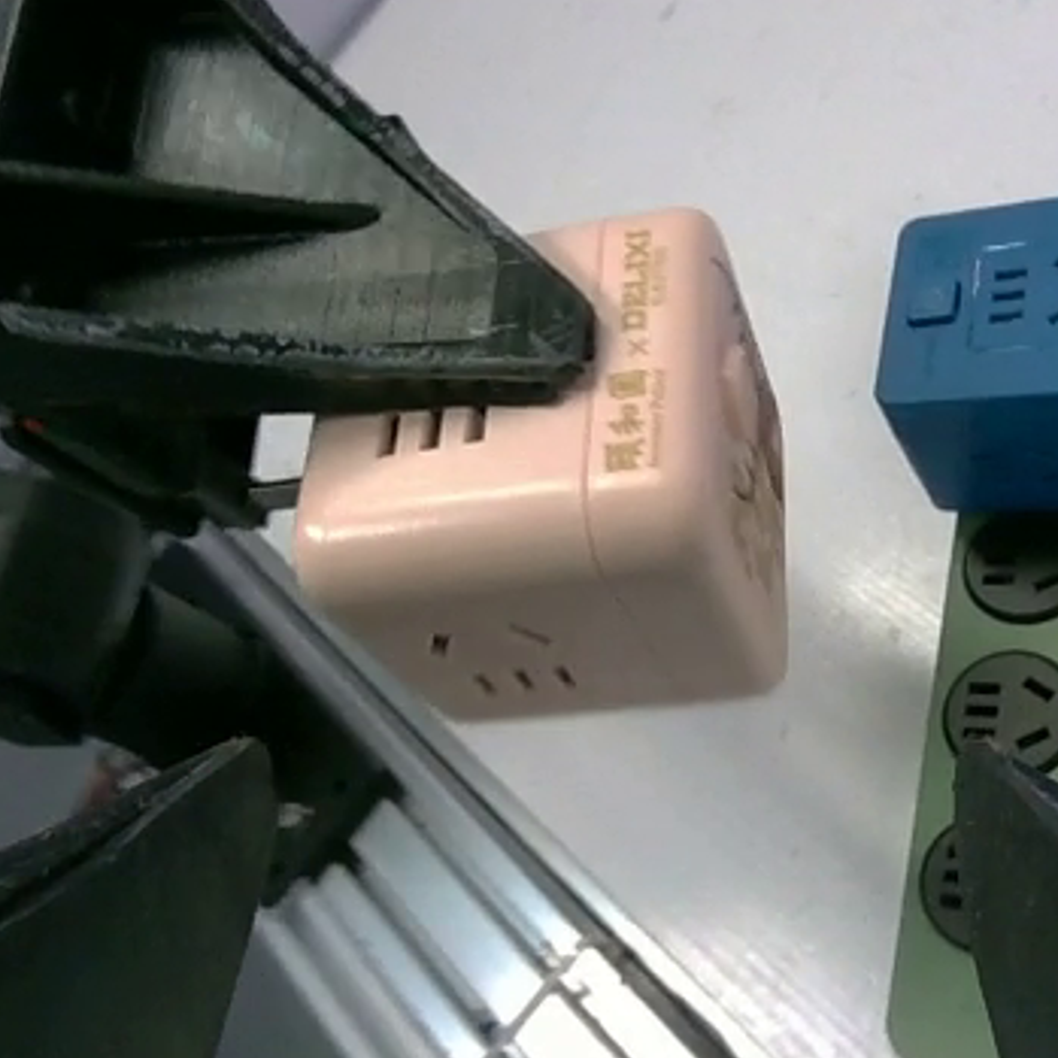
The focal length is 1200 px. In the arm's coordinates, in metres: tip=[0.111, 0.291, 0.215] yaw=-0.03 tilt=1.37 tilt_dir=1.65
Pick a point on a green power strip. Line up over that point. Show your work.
Green power strip: pixel (1038, 589)
Spot straight below the gripper: (1021, 1010)
Gap right in the picture ≈ 0.026 m
Gap up in the picture ≈ 0.106 m
Picture right, in the arm's axes = (cos(yaw), sin(yaw)) = (cos(-0.03), sin(-0.03)) = (1.000, -0.030)
Picture up, in the arm's axes = (-sin(yaw), cos(yaw)) = (0.030, 1.000)
Move = gap right × picture right + gap up × picture up = 0.026 × (1.000, -0.030) + 0.106 × (0.030, 1.000) = (0.029, 0.105) m
Goal = tip + move = (0.111, 0.291) + (0.029, 0.105) = (0.140, 0.396) m
Distance to move = √(0.029² + 0.105²) = 0.109 m
Already lined up (within 0.02 m)? 0.109 ≥ 0.02, so no
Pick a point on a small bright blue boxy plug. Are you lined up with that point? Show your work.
Small bright blue boxy plug: pixel (1020, 347)
Spot straight below the gripper: (1021, 1010)
Gap right in the picture ≈ 0.041 m
Gap up in the picture ≈ 0.141 m
Picture right, in the arm's axes = (cos(yaw), sin(yaw)) = (cos(-0.03), sin(-0.03)) = (1.000, -0.030)
Picture up, in the arm's axes = (-sin(yaw), cos(yaw)) = (0.030, 1.000)
Move = gap right × picture right + gap up × picture up = 0.041 × (1.000, -0.030) + 0.141 × (0.030, 1.000) = (0.045, 0.140) m
Goal = tip + move = (0.111, 0.291) + (0.045, 0.140) = (0.156, 0.431) m
Distance to move = √(0.045² + 0.140²) = 0.147 m
Lined up (within 0.02 m)? 0.147 ≥ 0.02, so no
